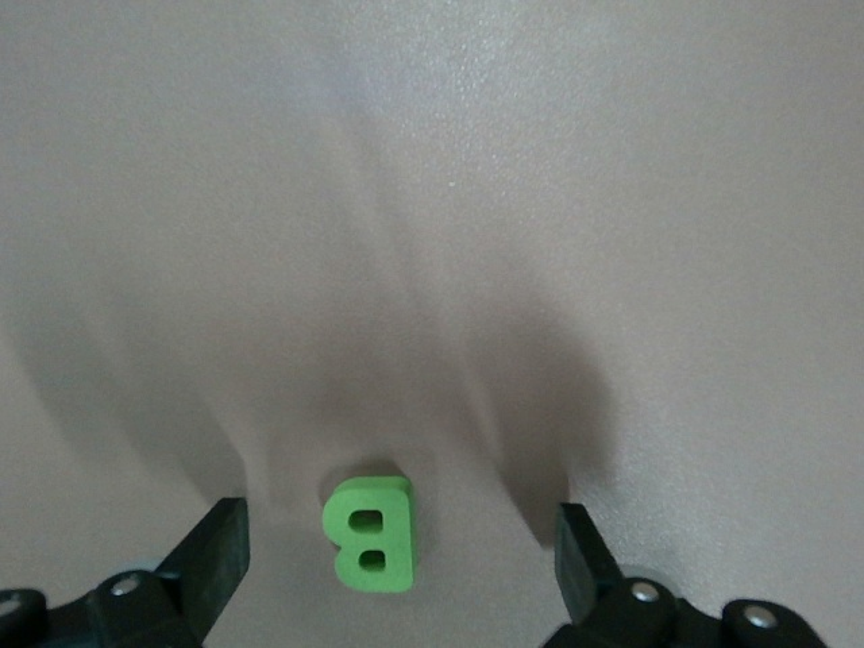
Work out how far left or right the small green letter is from the claw. (Unit: centimeters) A rough figure will do.
Answer: 1 centimeter to the left
In the end effector's frame, where vertically is the small green letter compared with the gripper's line of pointing? (Unit: centimeters) A rough figure will do.
Answer: 1 centimeter up
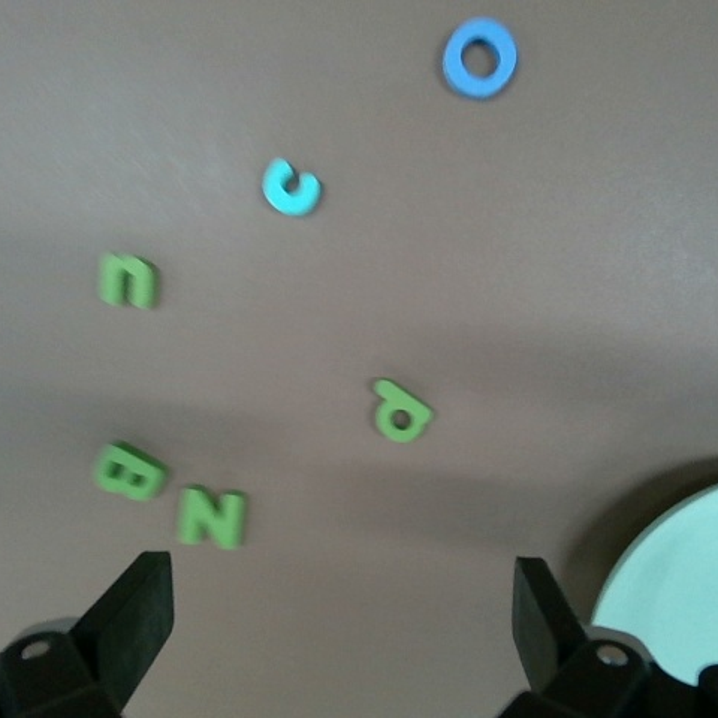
Work out how far left or right the small green letter at (127, 471) is from the claw.
a: 12 centimeters to the left
b: 12 centimeters to the right
Answer: a
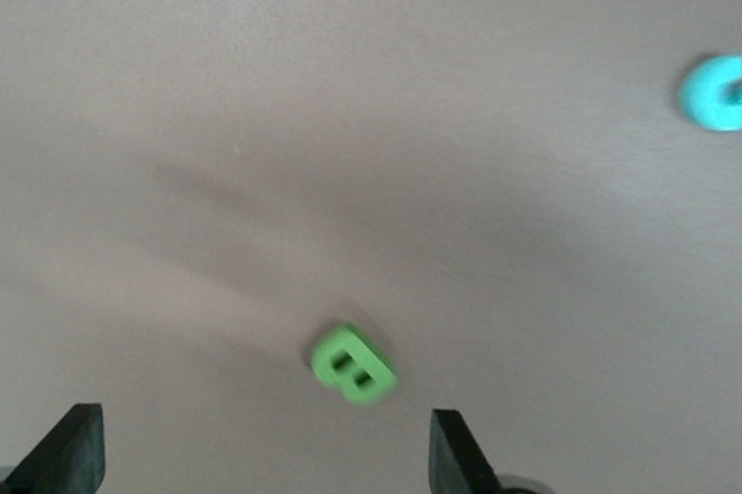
Work out how far left or right the small green letter is from the claw.
a: 3 centimeters to the left
b: 3 centimeters to the right
Answer: b
